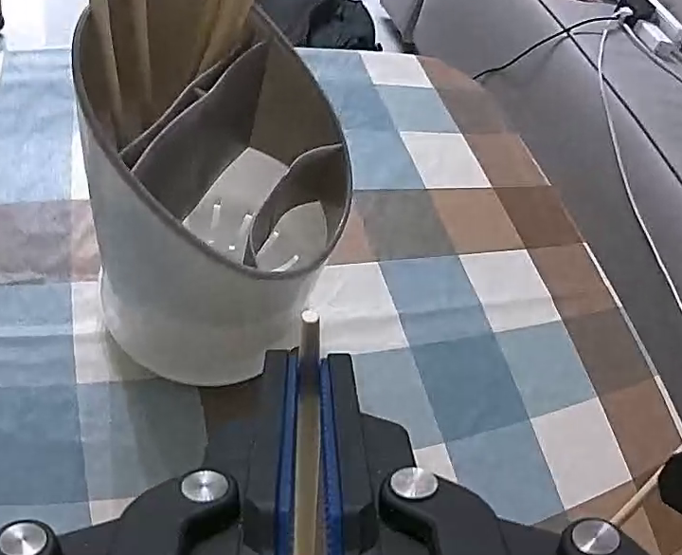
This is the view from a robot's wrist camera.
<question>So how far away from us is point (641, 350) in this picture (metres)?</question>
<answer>around 0.405 m</answer>
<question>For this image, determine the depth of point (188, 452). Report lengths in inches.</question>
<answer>around 10.8 in</answer>
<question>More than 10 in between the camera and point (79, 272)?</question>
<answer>yep</answer>
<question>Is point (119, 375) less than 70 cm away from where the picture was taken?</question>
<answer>yep</answer>
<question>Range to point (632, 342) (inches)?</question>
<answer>around 16.1 in</answer>
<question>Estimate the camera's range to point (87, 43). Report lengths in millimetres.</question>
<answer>around 171 mm</answer>
